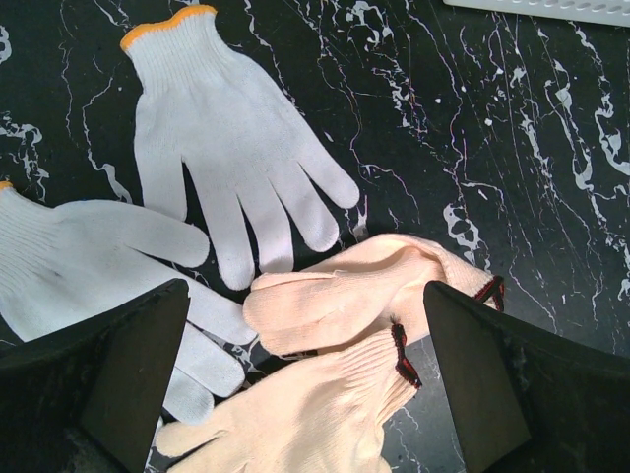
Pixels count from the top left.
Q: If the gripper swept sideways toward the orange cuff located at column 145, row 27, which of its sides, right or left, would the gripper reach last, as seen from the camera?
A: left
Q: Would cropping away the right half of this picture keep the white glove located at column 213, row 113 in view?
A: yes
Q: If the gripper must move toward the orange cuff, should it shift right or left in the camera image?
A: left
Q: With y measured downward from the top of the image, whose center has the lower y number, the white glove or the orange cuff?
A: the orange cuff
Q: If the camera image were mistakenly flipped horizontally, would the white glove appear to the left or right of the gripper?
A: right
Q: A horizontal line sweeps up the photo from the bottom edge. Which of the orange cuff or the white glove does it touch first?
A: the white glove
